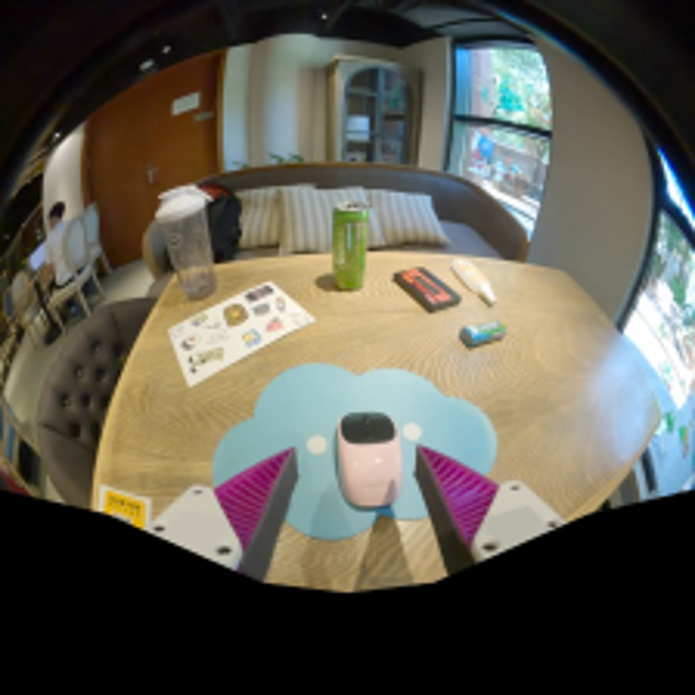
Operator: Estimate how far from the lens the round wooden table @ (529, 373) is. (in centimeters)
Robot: 34.9 cm
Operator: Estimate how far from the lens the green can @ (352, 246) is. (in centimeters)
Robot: 42.0 cm
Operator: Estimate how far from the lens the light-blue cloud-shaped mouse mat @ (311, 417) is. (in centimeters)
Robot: 29.7 cm
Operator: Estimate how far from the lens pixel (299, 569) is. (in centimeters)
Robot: 17.8 cm
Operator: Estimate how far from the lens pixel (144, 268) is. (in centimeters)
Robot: 224.3 cm
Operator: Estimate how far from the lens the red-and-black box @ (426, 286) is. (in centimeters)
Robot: 47.9 cm
